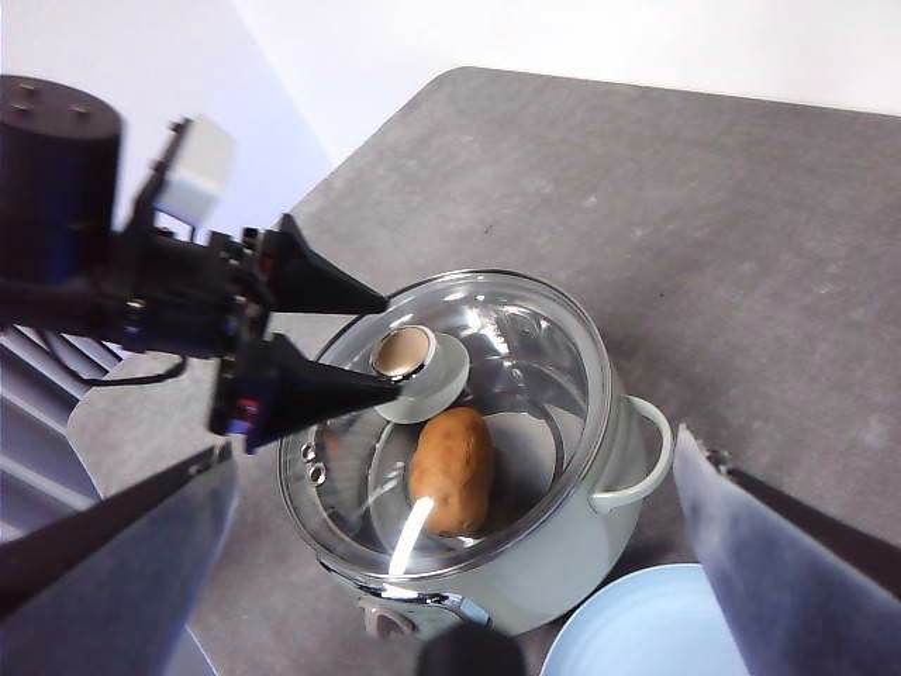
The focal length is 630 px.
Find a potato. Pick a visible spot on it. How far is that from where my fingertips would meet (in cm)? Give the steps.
Where the fingertips would meet: at (461, 458), depth ≈ 13.4 cm
Potato: at (451, 472), depth ≈ 43.4 cm
Ahead = object depth − fingertip depth = 43.4 − 13.4 = 30.0 cm
Right of the fingertips ≈ -0.7 cm
Down from the fingertips ≈ 6.8 cm
Total distance = √(ahead² + right² + down²) = √(30.0² + (-0.7)² + 6.8²) = 30.8 cm
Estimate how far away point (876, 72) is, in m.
0.606
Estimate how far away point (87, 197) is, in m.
0.255
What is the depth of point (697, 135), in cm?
70.7
